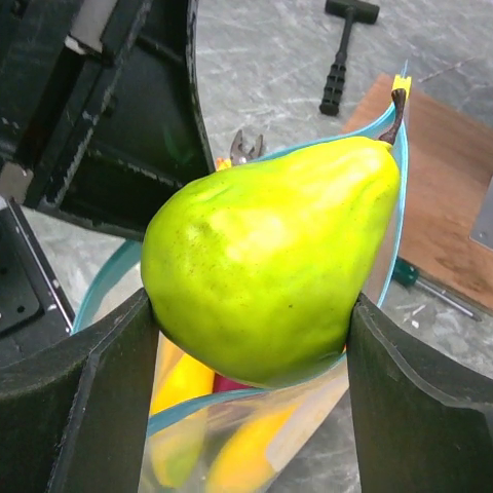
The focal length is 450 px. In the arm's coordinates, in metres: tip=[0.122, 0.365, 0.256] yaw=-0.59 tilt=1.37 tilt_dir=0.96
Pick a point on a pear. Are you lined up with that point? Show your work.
Pear: at (262, 238)
Spot straight below the gripper: (254, 300)
Error right in the image ≈ 0.001 m
Error up in the image ≈ 0.003 m
Image right, in the arm's axes = (cos(yaw), sin(yaw)) = (cos(-0.59), sin(-0.59)) = (0.831, -0.556)
Image up, in the arm's axes = (-sin(yaw), cos(yaw)) = (0.556, 0.831)
Move = error right * image right + error up * image up = 0.001 * (0.831, -0.556) + 0.003 * (0.556, 0.831) = (0.002, 0.002) m
Goal = tip + move = (0.122, 0.365) + (0.002, 0.002) = (0.124, 0.367) m
Length of the move = sqrt(0.002^2 + 0.002^2) = 0.003 m
Lined up (within 0.02 m)? 0.003 < 0.02, so yes
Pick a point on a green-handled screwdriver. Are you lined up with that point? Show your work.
Green-handled screwdriver: at (407, 276)
Spot straight below the gripper: (254, 300)
Error right in the image ≈ 0.154 m
Error up in the image ≈ 0.119 m
Image right, in the arm's axes = (cos(yaw), sin(yaw)) = (cos(-0.59), sin(-0.59)) = (0.831, -0.556)
Image up, in the arm's axes = (-sin(yaw), cos(yaw)) = (0.556, 0.831)
Move = error right * image right + error up * image up = 0.154 * (0.831, -0.556) + 0.119 * (0.556, 0.831) = (0.194, 0.013) m
Goal = tip + move = (0.122, 0.365) + (0.194, 0.013) = (0.316, 0.378) m
Length of the move = sqrt(0.194^2 + 0.013^2) = 0.194 m
Lined up (within 0.02 m)? 0.194 >= 0.02, so no
